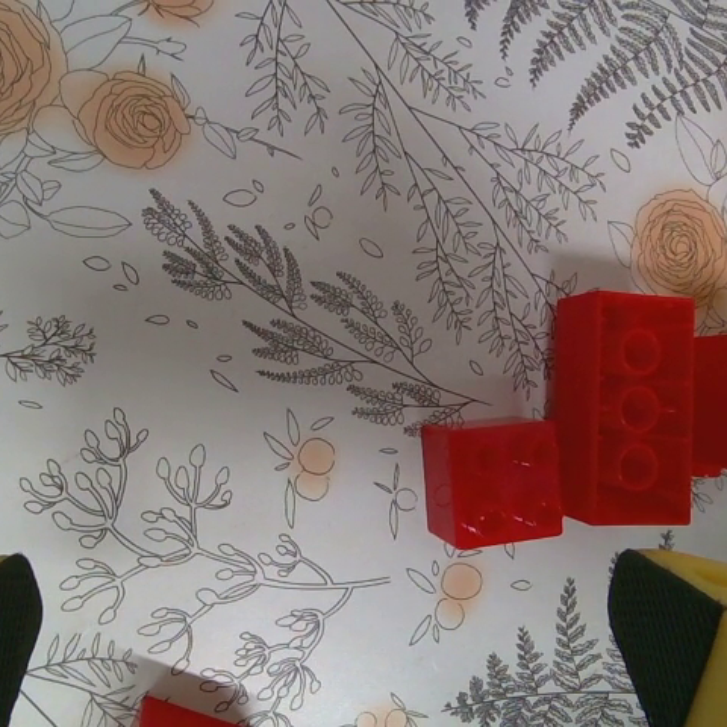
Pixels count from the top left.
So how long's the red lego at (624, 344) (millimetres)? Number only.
63
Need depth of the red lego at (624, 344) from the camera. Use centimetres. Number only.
16.3
